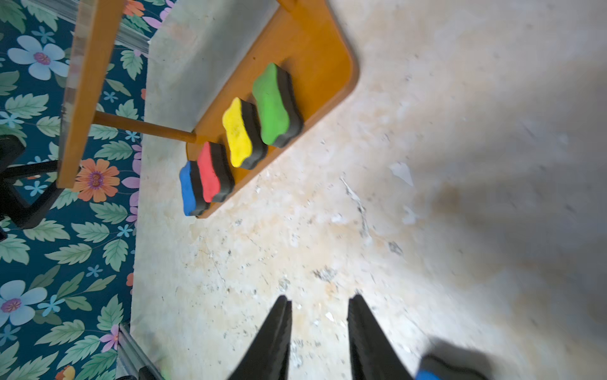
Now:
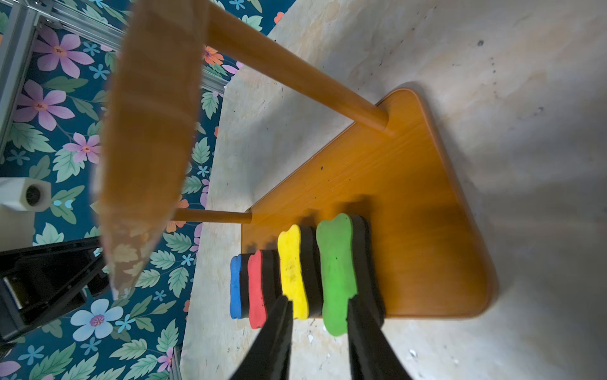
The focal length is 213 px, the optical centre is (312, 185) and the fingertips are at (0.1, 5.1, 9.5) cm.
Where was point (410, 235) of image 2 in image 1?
[314, 65]
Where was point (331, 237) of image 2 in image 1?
[263, 83]
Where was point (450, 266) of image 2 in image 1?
[336, 66]
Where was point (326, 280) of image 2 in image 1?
[262, 113]
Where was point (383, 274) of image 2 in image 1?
[300, 99]
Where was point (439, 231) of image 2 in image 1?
[329, 52]
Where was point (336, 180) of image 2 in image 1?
[265, 59]
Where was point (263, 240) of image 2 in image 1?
[210, 139]
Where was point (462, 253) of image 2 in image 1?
[341, 57]
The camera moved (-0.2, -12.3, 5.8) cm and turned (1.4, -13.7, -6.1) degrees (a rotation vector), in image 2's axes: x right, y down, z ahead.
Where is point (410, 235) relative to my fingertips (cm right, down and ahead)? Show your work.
Match in image 1: (314, 65)
Lens distortion: small, but non-square pixels can throw off triangulation
Estimated depth ≈ 13.3 cm
Right of the camera ≈ 6.1 cm
Down from the camera ≈ 2.9 cm
Offset = (right, down, depth) - fingertips = (6.1, 2.9, 13.3) - (0.1, 5.1, 9.5) = (6.0, -2.2, 3.8) cm
If I closed now, would that point be between the fingertips? no
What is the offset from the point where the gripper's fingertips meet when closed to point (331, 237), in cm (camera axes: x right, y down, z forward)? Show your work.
Match in image 1: (263, 83)
Lens distortion: small, but non-square pixels can throw off triangulation
Estimated depth ≈ 15.4 cm
Right of the camera ≈ 1.4 cm
Down from the camera ≈ 3.6 cm
Offset = (right, down, depth) - fingertips = (1.4, 3.6, 15.4) - (0.1, 5.1, 9.5) = (1.3, -1.5, 5.9) cm
If I closed now, would that point be between the fingertips? no
